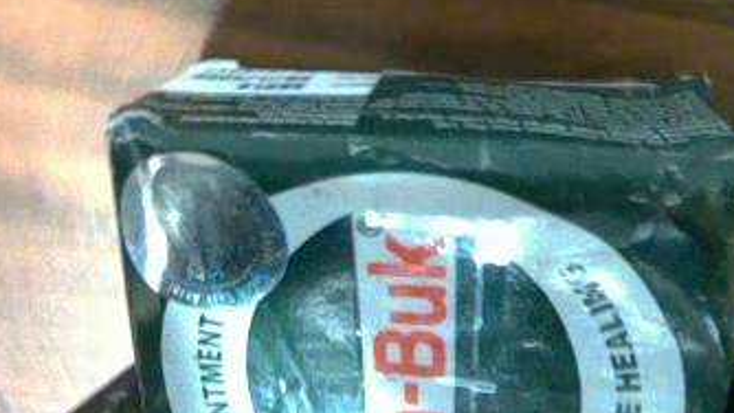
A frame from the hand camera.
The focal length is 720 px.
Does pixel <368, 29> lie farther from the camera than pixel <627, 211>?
Yep.
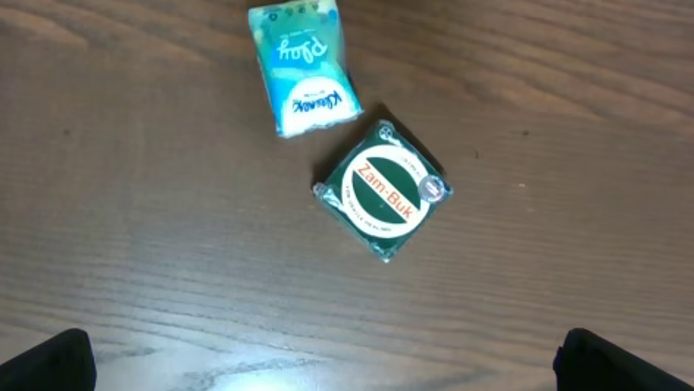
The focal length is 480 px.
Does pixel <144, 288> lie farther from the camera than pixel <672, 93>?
Nope.
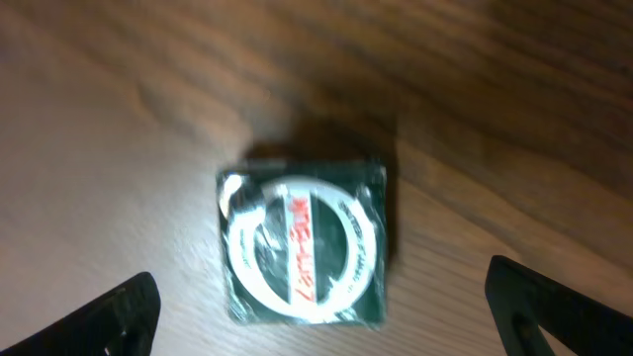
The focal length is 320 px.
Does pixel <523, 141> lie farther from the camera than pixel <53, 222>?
Nope.
